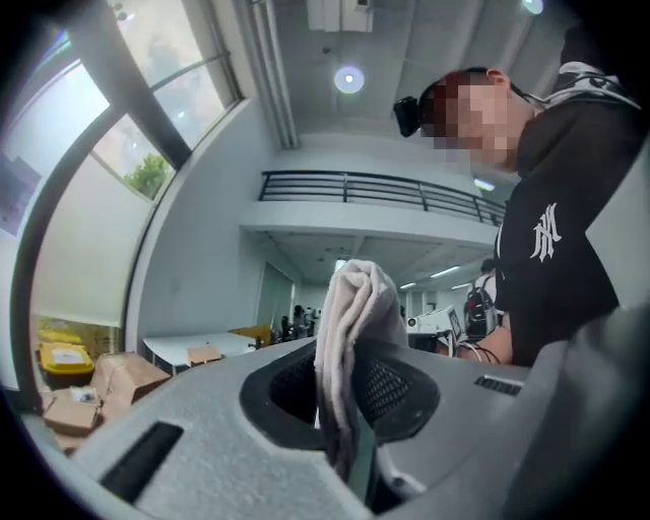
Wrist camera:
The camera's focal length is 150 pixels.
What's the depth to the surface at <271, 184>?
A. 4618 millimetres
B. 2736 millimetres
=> B. 2736 millimetres
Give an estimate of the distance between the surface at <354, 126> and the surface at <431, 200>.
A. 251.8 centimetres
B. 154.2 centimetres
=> A. 251.8 centimetres
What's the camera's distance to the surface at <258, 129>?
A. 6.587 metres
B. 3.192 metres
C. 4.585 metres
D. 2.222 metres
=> D. 2.222 metres
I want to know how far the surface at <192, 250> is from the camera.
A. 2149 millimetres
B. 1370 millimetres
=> B. 1370 millimetres
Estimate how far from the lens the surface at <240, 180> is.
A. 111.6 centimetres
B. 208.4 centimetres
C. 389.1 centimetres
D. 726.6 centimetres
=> B. 208.4 centimetres
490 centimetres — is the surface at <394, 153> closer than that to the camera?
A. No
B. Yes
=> B. Yes
